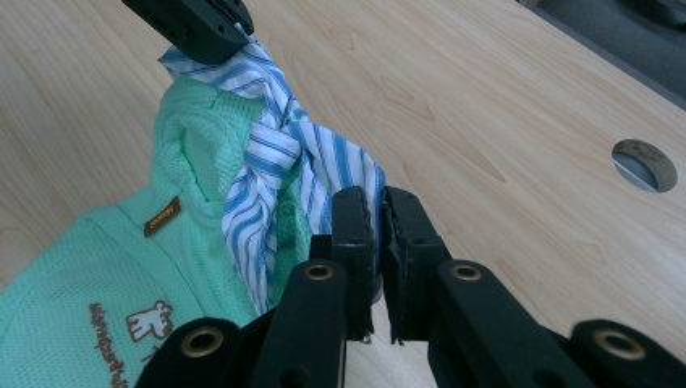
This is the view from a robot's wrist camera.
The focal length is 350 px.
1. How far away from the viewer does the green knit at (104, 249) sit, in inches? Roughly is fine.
9 in
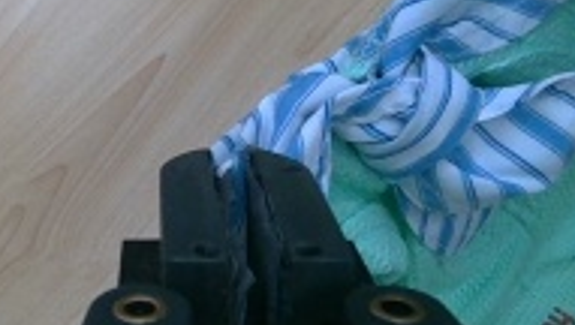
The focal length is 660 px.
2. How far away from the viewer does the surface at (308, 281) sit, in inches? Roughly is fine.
3 in
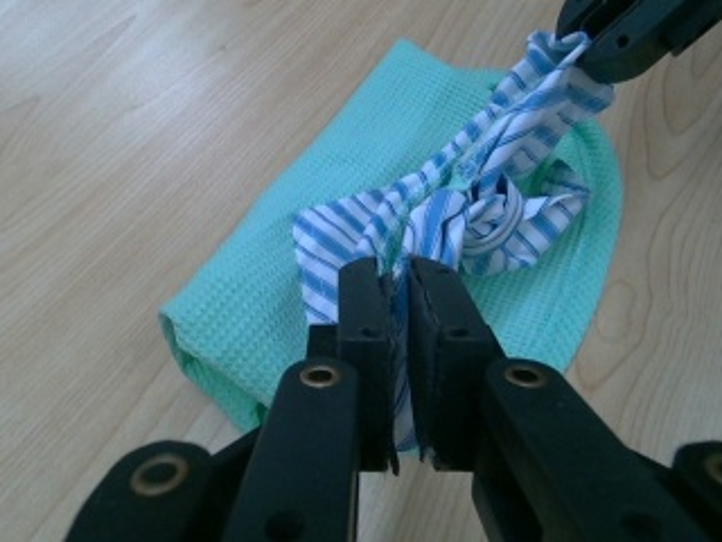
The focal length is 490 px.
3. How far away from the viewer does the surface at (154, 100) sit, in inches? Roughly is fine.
9 in
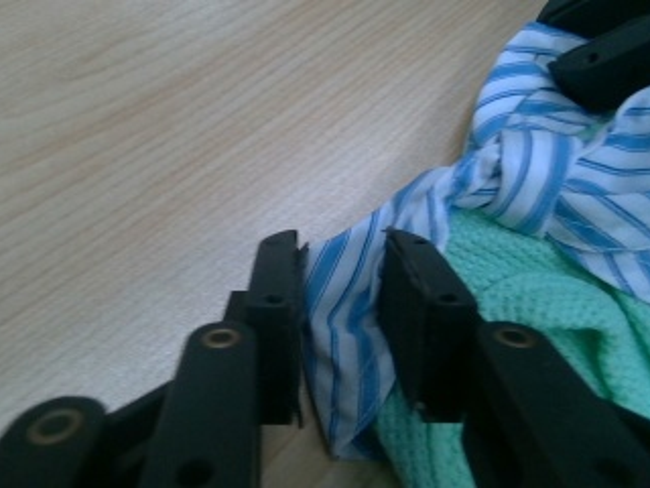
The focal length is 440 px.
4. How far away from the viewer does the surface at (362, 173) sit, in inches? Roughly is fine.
5 in
